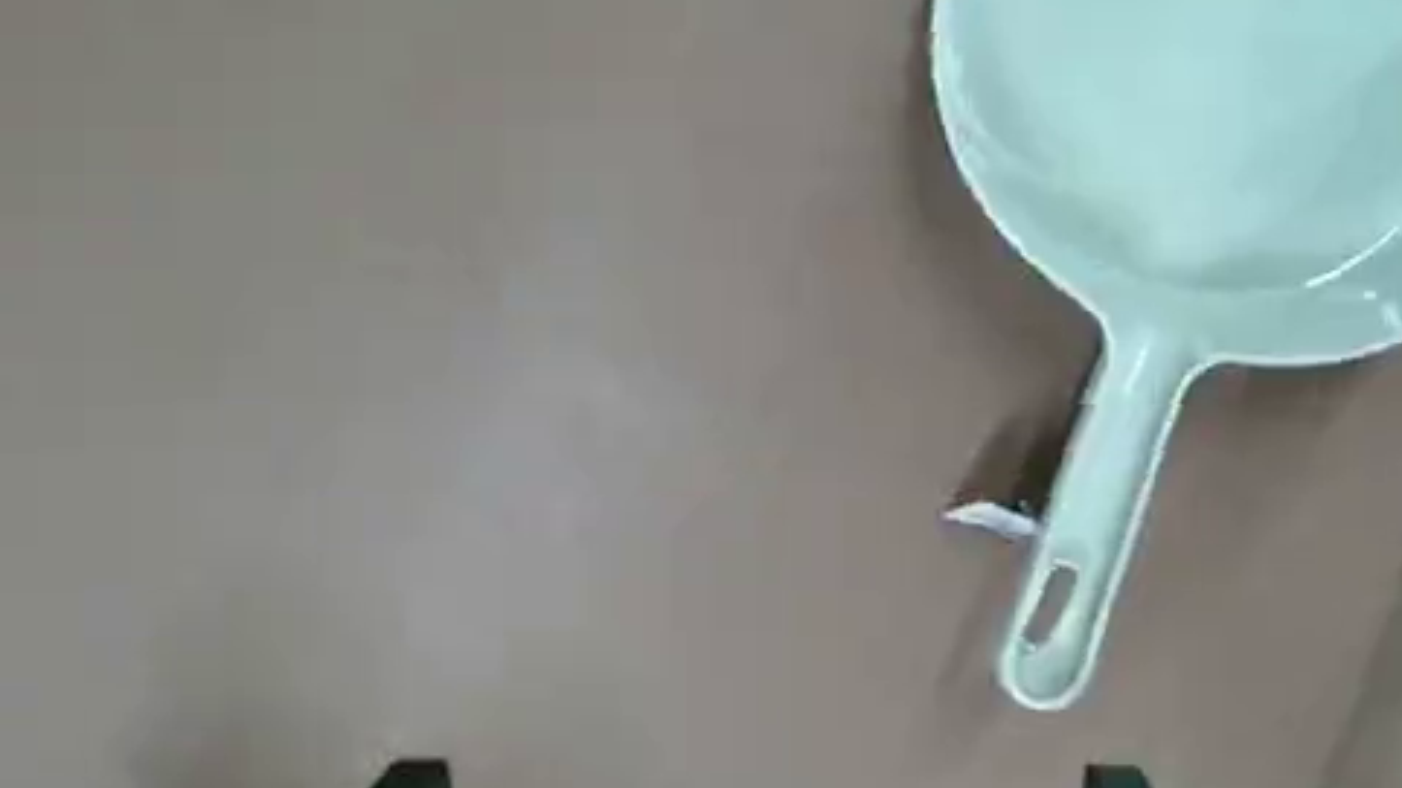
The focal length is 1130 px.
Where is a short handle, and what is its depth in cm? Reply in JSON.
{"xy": [1098, 504], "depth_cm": 38.6}
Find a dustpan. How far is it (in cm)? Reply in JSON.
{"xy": [1258, 106], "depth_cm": 40.8}
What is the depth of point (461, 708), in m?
0.47
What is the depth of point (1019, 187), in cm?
41.0
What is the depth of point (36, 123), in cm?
41.1
